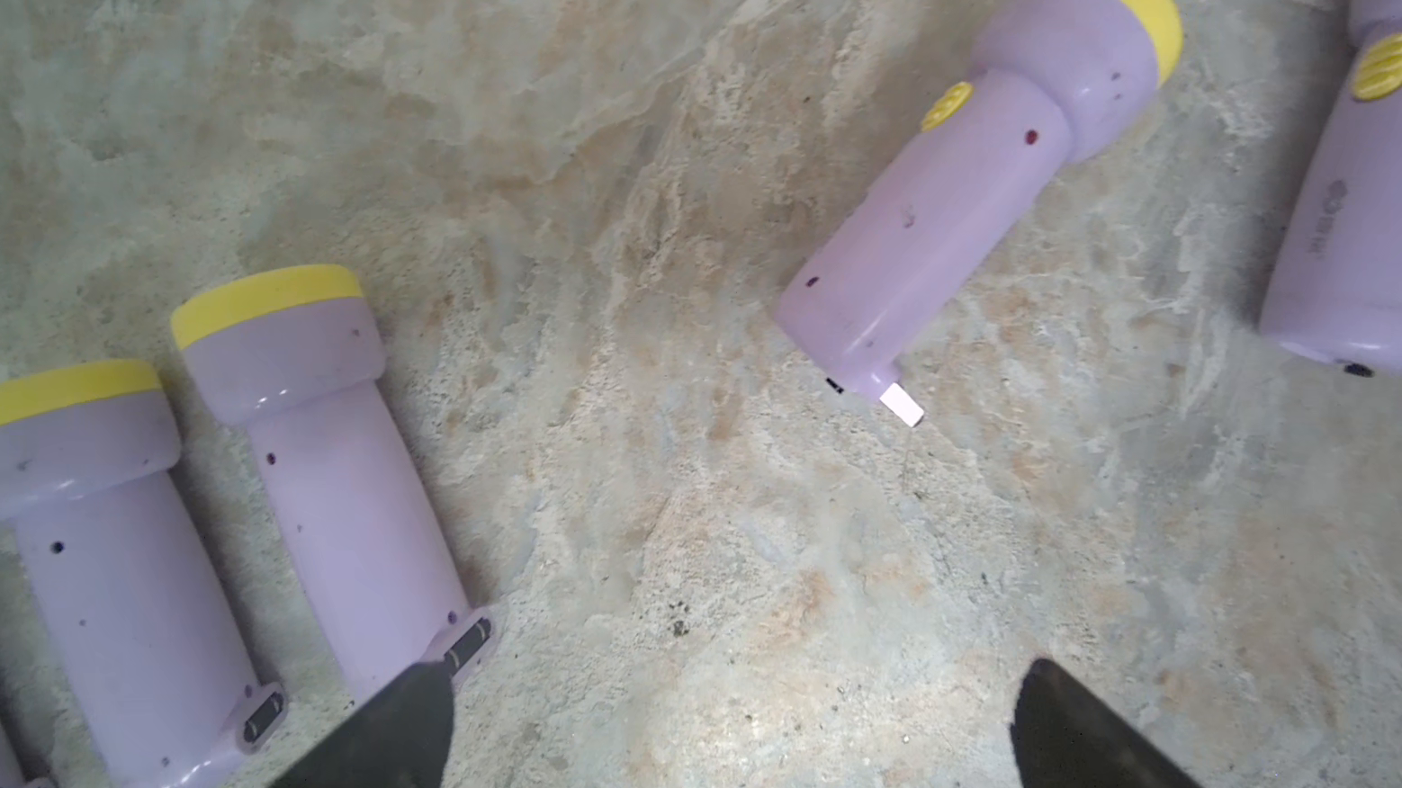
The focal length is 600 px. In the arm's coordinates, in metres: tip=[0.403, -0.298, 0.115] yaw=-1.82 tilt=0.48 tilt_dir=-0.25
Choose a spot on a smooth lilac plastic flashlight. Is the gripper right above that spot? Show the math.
Smooth lilac plastic flashlight: at (1078, 52)
Spot straight below the gripper: (735, 510)
Offset right in the image ≈ 0.088 m
Offset up in the image ≈ 0.119 m
Image right, in the arm's axes = (cos(yaw), sin(yaw)) = (cos(-1.82), sin(-1.82)) = (-0.247, -0.969)
Image up, in the arm's axes = (-sin(yaw), cos(yaw)) = (0.969, -0.247)
Move = offset right * image right + offset up * image up = 0.088 * (-0.247, -0.969) + 0.119 * (0.969, -0.247) = (0.094, -0.115) m
New position = tip + move = (0.403, -0.298) + (0.094, -0.115) = (0.497, -0.413) m
Distance to move = sqrt(0.094^2 + (-0.115)^2) = 0.149 m
Lined up (within 0.02 m)? 0.149 >= 0.02, so no
